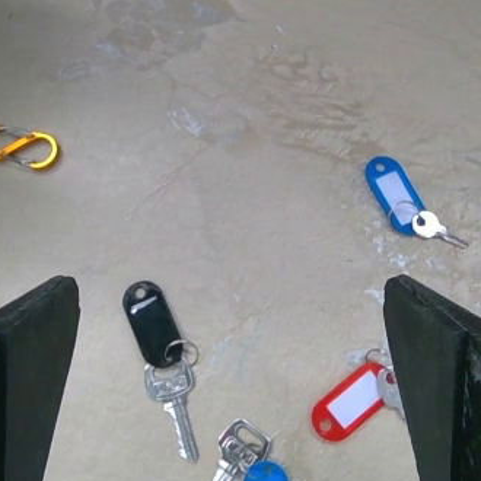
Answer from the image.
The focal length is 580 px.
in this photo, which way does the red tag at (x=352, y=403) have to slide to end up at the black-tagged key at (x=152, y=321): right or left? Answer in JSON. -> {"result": "left"}
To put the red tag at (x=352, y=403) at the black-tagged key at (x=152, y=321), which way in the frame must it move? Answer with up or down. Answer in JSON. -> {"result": "up"}
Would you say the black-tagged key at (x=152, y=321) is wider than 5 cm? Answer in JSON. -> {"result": false}
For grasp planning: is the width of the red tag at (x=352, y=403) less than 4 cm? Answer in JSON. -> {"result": true}
